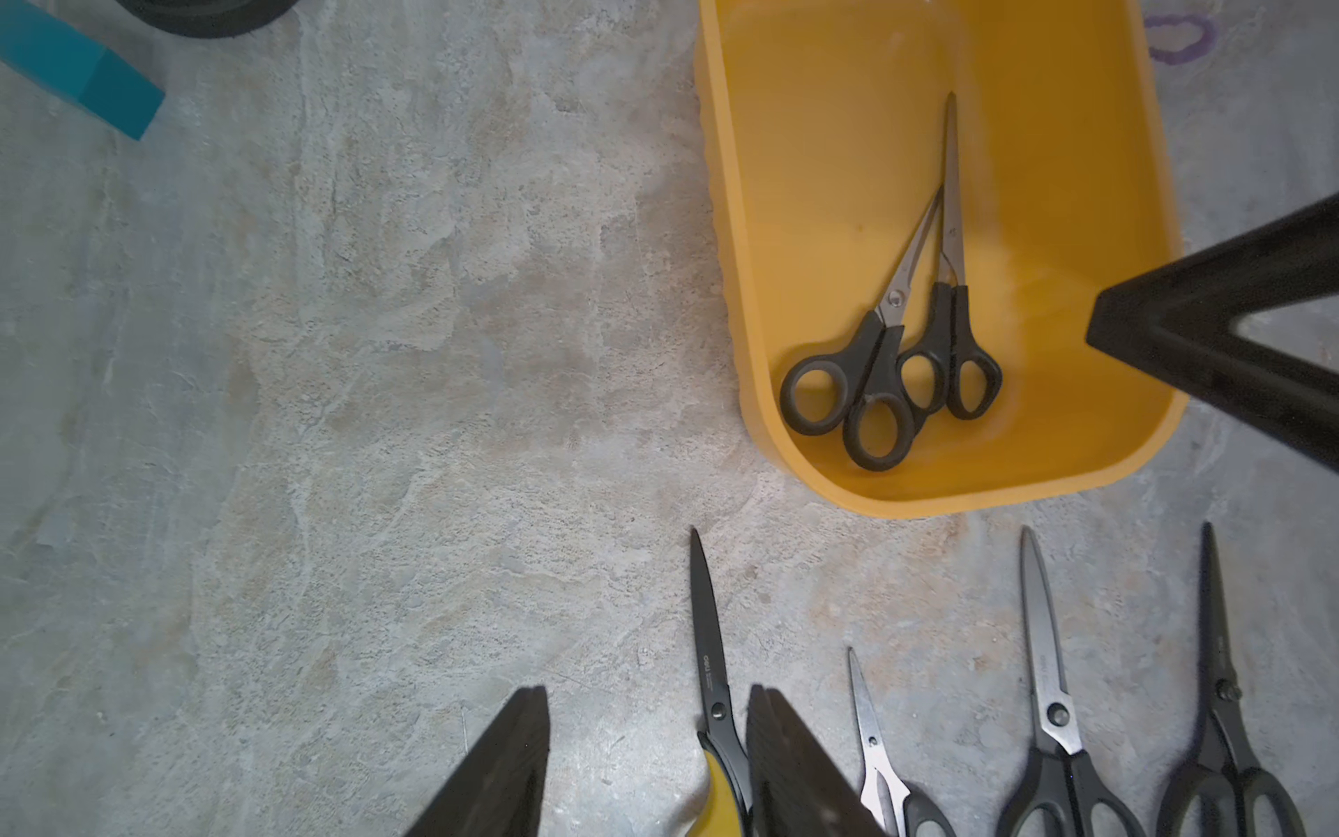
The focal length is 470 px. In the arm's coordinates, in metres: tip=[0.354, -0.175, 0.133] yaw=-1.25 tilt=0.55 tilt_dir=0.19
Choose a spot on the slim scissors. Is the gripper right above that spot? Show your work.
Slim scissors: at (895, 800)
Where the gripper would land: (634, 574)
Error right in the image ≈ 0.119 m
Error up in the image ≈ -0.096 m
Image right, in the arm's axes = (cos(yaw), sin(yaw)) = (cos(-1.25), sin(-1.25)) = (0.315, -0.949)
Image up, in the arm's axes = (-sin(yaw), cos(yaw)) = (0.949, 0.315)
Move = error right · image right + error up · image up = 0.119 · (0.315, -0.949) + (-0.096) · (0.949, 0.315) = (-0.054, -0.143) m
Target = tip + move = (0.354, -0.175) + (-0.054, -0.143) = (0.300, -0.318) m
Length of the move = √((-0.054)² + (-0.143)²) = 0.153 m
Lined up (within 0.02 m)? 0.153 ≥ 0.02, so no
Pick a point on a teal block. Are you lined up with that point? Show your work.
Teal block: at (114, 100)
Where the gripper would land: (634, 574)
Error right in the image ≈ -0.222 m
Error up in the image ≈ 0.193 m
Image right, in the arm's axes = (cos(yaw), sin(yaw)) = (cos(-1.25), sin(-1.25)) = (0.315, -0.949)
Image up, in the arm's axes = (-sin(yaw), cos(yaw)) = (0.949, 0.315)
Move = error right · image right + error up · image up = -0.222 · (0.315, -0.949) + 0.193 · (0.949, 0.315) = (0.113, 0.271) m
Target = tip + move = (0.354, -0.175) + (0.113, 0.271) = (0.467, 0.096) m
Length of the move = √(0.113² + 0.271²) = 0.294 m
Lined up (within 0.02 m)? 0.294 ≥ 0.02, so no
